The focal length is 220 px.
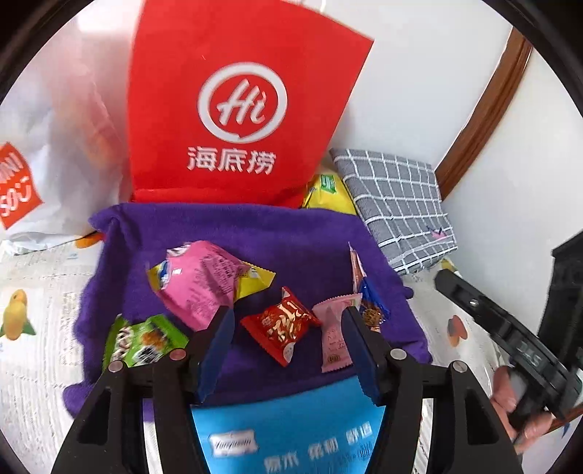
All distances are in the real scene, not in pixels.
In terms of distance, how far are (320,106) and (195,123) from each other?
0.418 feet

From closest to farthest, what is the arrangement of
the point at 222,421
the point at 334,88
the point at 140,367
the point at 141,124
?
the point at 140,367, the point at 222,421, the point at 141,124, the point at 334,88

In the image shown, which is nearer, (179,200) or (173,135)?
(173,135)

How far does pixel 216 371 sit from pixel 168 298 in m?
0.098

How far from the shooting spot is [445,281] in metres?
0.136

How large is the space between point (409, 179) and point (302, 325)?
0.396 m

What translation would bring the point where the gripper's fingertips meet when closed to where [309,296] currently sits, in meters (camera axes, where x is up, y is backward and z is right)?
(-0.014, -0.115, 0.025)

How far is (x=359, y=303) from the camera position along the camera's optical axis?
20.4cm

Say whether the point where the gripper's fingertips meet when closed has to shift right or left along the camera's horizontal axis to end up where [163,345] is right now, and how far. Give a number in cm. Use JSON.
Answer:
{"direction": "left", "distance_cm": 8.3}

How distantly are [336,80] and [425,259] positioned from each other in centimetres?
30.0

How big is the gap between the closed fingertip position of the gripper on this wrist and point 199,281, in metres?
0.068

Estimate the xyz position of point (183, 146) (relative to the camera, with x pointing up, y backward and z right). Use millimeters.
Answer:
(107, -188, -104)

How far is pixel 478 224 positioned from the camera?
445 mm

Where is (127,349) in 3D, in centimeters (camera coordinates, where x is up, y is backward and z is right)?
(-7.1, -12.2, -11.8)

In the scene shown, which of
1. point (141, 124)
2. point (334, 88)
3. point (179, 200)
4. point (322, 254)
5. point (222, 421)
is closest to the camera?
point (222, 421)

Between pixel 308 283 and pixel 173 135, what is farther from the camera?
pixel 308 283

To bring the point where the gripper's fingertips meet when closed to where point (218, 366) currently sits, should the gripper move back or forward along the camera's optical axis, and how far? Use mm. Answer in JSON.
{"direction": "back", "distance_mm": 48}

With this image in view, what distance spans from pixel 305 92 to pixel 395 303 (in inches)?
10.12

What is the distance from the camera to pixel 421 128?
0.376m

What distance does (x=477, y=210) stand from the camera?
443mm

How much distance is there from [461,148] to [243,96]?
58.5 centimetres

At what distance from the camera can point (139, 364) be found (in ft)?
0.364

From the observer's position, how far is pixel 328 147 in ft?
1.194

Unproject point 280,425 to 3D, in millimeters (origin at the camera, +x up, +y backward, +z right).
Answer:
(-104, -106, -5)

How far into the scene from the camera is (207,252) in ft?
0.549

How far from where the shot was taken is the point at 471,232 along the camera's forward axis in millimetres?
470

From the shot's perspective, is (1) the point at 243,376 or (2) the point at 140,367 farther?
(1) the point at 243,376
